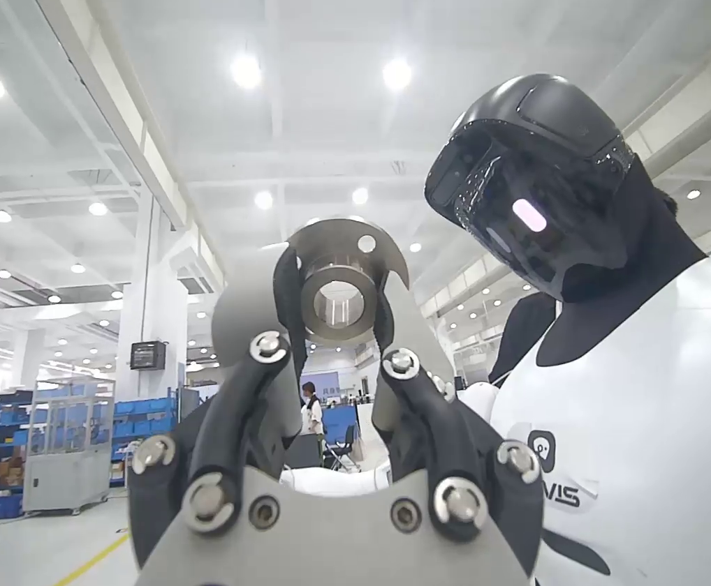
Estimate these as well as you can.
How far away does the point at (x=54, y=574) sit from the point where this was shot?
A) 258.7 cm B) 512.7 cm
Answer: A
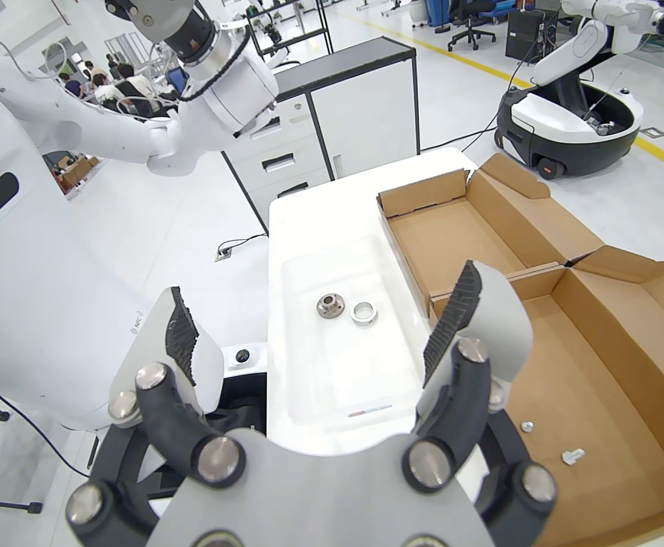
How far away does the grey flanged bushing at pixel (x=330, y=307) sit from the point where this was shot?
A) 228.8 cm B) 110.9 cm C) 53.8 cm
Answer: C
